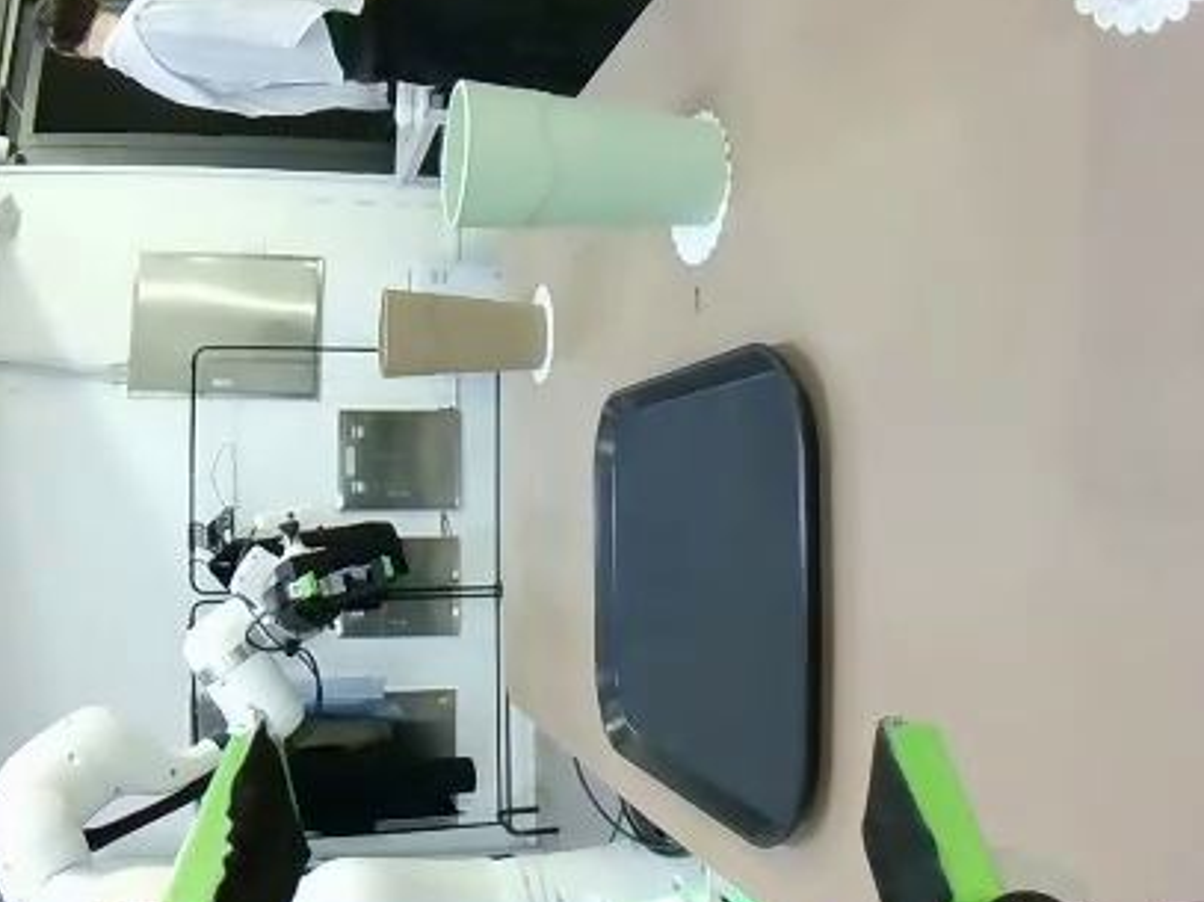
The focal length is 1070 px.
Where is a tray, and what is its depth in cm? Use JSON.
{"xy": [708, 581], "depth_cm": 63.0}
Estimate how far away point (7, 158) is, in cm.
408.6
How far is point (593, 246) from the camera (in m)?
0.87
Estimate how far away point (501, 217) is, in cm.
60.4
